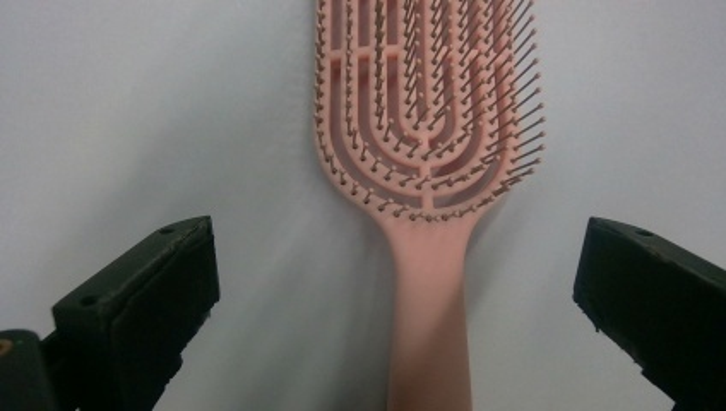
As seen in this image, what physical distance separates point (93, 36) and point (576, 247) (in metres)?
0.20

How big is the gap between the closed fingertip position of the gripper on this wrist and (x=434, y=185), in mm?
20

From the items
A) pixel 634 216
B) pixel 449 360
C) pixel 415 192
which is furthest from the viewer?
pixel 634 216

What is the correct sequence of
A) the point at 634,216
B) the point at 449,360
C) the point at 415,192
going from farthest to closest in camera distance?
the point at 634,216
the point at 415,192
the point at 449,360

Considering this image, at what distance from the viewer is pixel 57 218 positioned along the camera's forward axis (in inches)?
5.27

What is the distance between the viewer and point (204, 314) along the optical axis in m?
0.08

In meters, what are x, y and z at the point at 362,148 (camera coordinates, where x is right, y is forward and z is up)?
(0.000, 0.120, 0.019)

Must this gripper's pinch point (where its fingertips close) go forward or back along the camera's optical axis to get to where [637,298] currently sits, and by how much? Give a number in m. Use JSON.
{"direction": "back", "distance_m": 0.040}

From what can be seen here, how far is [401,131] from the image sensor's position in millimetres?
124

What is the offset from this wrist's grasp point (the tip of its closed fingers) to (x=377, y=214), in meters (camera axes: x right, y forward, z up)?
(-0.005, 0.001, 0.005)

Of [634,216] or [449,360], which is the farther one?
[634,216]

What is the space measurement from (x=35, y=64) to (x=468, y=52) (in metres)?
0.16

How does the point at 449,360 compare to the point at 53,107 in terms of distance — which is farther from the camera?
the point at 53,107

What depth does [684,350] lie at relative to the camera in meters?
0.07

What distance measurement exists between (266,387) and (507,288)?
3.67 inches

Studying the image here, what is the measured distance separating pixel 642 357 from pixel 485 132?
77 millimetres

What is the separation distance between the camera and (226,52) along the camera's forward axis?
14.1 cm

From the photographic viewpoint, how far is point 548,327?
0.13 meters

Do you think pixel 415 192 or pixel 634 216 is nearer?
pixel 415 192

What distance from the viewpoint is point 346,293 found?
134 millimetres

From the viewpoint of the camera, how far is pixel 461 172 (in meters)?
0.12

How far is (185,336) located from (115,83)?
112mm

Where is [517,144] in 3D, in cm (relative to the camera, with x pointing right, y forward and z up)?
(5.4, 12.9, 2.1)

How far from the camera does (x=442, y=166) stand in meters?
0.12

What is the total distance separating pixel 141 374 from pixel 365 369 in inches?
3.31

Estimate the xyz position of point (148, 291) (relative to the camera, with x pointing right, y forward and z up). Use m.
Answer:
(-0.038, 0.064, -0.015)

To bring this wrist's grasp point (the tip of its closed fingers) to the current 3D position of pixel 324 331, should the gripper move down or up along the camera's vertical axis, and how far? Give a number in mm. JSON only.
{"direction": "down", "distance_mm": 37}
